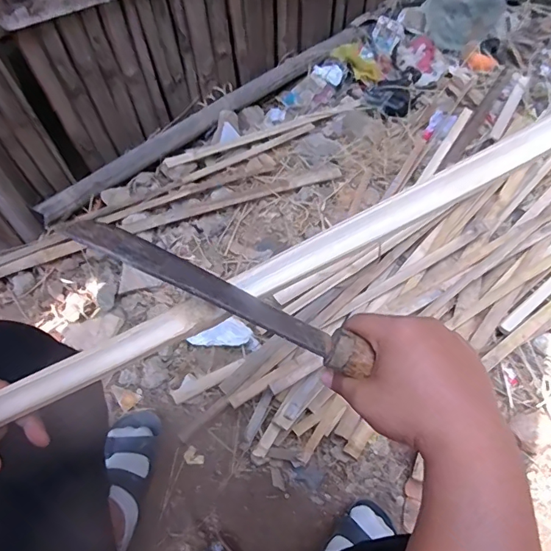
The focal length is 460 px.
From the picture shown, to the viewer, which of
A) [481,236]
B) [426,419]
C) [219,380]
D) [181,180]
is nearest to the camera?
[426,419]

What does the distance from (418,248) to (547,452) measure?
42.9cm

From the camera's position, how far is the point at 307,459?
0.729 metres

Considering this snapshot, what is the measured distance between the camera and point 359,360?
334mm

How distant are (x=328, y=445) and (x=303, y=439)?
0.153 ft

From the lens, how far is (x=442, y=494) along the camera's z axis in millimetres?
257

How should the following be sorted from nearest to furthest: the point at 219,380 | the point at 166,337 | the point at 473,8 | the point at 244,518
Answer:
the point at 166,337 < the point at 244,518 < the point at 219,380 < the point at 473,8

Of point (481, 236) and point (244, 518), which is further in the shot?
point (481, 236)

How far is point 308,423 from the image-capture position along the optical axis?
0.767 metres

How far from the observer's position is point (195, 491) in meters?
0.729

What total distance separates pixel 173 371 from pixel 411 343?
60.9 centimetres

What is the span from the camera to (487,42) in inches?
49.96

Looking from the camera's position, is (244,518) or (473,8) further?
(473,8)

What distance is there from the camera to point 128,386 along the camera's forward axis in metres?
0.824

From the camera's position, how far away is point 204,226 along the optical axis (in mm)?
993

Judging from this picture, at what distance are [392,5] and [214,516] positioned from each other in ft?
4.336

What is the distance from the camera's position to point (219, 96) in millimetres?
1136

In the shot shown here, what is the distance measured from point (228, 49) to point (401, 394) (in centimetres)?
100.9

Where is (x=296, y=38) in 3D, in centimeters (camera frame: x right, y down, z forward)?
(5.1, -56.6, 123.8)

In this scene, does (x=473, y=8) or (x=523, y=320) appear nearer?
(x=523, y=320)

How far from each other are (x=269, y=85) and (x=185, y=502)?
97.3cm

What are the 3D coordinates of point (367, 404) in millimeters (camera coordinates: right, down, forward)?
(64, 91, 311)

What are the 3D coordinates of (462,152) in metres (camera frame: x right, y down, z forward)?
(0.409, -0.259, 1.070)
